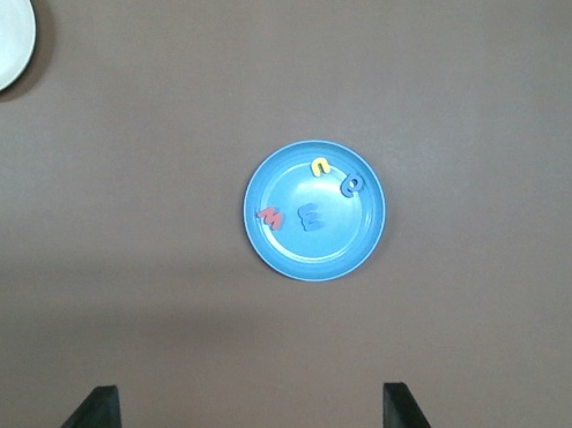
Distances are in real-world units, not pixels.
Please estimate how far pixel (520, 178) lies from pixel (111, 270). about 613 mm
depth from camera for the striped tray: This image doesn't seem to have a striped tray in it.
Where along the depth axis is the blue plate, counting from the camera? about 646 mm
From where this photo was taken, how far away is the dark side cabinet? I don't see the dark side cabinet anywhere in the frame.
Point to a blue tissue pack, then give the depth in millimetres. I can't answer that: there isn't a blue tissue pack in the photo.
